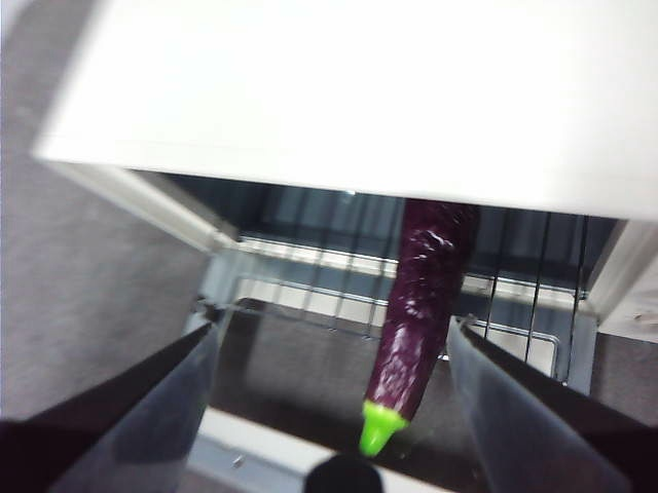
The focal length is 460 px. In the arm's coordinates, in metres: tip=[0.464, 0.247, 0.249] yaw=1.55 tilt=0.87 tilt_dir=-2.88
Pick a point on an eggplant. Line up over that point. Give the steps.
Eggplant: at (439, 230)
Going straight down, the gripper lands at: (409, 397)
Offset right in the image ≈ 0.025 m
Offset up in the image ≈ 0.084 m
Image right, in the arm's axes = (cos(yaw), sin(yaw)) = (cos(1.55), sin(1.55)) = (0.021, 1.000)
Image up, in the arm's axes = (-sin(yaw), cos(yaw)) = (-1.000, 0.021)
Move = offset right × image right + offset up × image up = 0.025 × (0.021, 1.000) + 0.084 × (-1.000, 0.021) = (-0.083, 0.027) m
Target = tip + move = (0.464, 0.247) + (-0.083, 0.027) = (0.381, 0.274) m
Length of the move = √((-0.083)² + 0.027²) = 0.087 m
Lined up before the move (within 0.02 m)? 0.087 ≥ 0.02, so no
